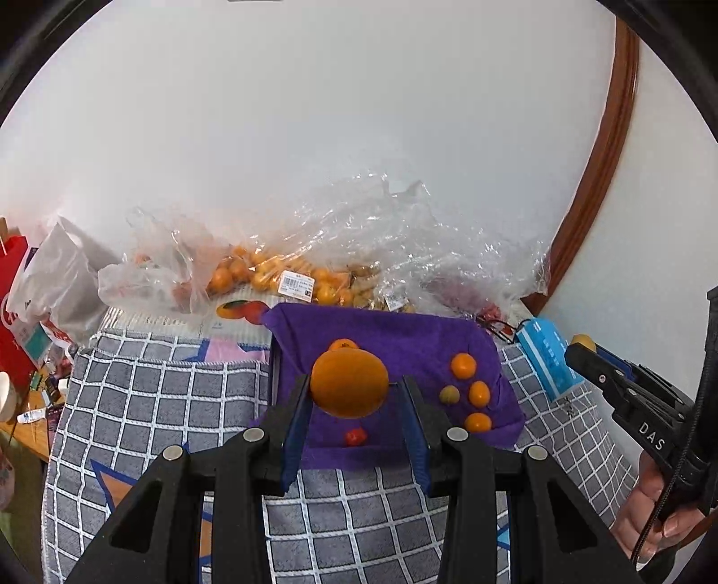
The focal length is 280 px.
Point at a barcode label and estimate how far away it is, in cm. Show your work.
Position in the image: (296, 285)
Endpoints: (278, 281), (313, 290)
Size in pixels = √((313 − 278)² + (290 − 281)²) = 36 px
Actual size ≈ 5.7 cm
Depth = focal length × actual size ÷ size in pixels = 280 × 5.7 ÷ 36 = 44.3 cm
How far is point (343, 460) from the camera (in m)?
0.243
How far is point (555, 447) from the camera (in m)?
0.308
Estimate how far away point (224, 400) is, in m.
0.275
